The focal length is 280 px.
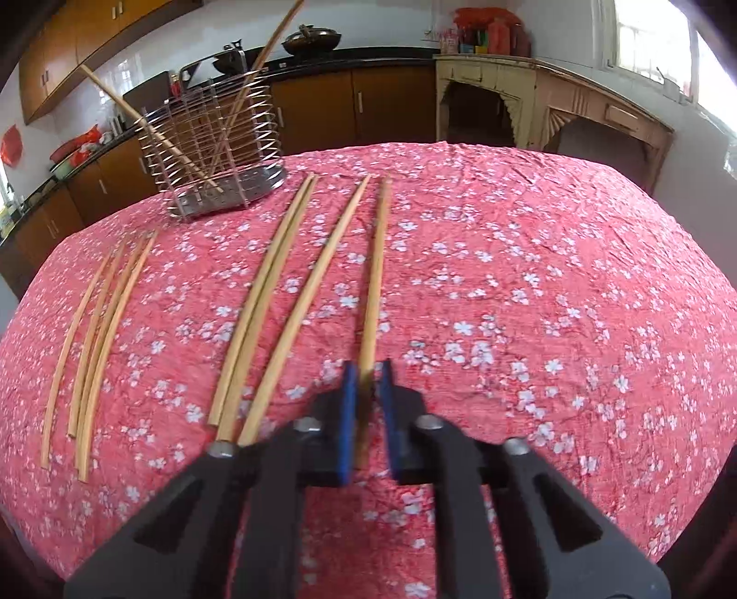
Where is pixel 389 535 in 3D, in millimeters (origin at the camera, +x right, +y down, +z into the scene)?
(8, 86, 77)

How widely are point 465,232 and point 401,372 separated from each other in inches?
4.70

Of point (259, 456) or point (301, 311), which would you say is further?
point (301, 311)

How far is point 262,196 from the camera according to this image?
0.24m

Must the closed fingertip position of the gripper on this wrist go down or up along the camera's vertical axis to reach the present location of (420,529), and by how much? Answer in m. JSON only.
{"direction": "down", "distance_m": 0.048}

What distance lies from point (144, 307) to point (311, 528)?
0.602 feet

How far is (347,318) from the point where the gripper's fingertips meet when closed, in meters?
0.03

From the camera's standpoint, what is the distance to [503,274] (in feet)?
0.53

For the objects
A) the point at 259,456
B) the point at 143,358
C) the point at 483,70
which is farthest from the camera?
the point at 483,70

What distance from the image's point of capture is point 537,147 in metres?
0.54

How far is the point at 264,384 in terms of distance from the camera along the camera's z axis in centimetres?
11.8

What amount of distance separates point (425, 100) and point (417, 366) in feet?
4.43

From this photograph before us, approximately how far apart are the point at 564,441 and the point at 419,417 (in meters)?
0.08

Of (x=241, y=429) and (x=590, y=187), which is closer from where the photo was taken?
(x=241, y=429)

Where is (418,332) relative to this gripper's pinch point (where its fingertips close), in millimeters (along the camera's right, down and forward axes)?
(24, -21, 8)

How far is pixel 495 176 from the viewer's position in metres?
0.27

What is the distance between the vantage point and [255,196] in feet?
0.78

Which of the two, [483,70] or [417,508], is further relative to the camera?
[483,70]

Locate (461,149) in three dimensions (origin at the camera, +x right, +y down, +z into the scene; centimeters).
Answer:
(12.5, -20.3, 32.6)

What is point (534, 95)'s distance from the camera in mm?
436

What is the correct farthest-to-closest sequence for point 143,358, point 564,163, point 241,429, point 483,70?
point 483,70 > point 564,163 > point 143,358 > point 241,429

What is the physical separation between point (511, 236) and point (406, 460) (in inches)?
7.03

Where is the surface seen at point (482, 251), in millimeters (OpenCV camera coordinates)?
(76, -33, 176)

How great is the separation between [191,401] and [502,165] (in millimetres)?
380

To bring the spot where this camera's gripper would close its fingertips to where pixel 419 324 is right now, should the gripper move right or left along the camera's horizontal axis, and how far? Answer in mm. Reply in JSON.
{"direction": "right", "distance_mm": 25}

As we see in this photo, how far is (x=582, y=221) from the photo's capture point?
0.21 m

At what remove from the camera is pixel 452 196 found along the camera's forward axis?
232 millimetres
